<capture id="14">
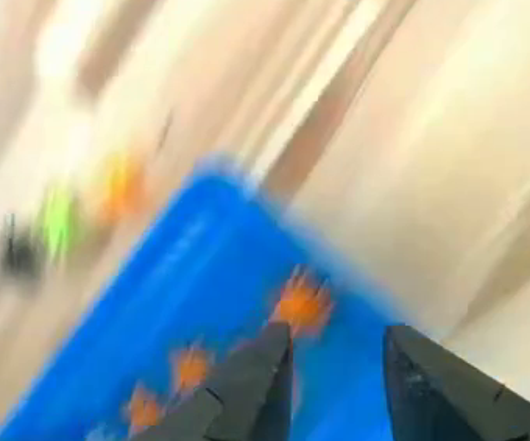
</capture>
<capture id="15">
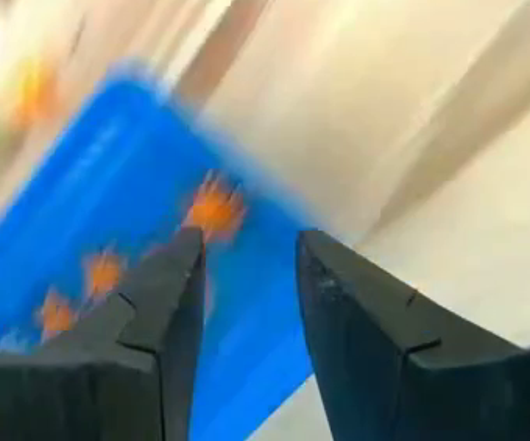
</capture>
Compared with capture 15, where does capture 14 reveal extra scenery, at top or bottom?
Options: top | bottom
top
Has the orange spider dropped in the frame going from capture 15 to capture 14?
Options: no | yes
yes
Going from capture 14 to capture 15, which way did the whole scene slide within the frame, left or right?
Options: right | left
left
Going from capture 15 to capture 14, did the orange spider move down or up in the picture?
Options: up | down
down
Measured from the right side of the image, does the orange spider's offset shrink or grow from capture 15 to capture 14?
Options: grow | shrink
shrink
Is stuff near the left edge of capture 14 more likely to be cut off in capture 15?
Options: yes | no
yes
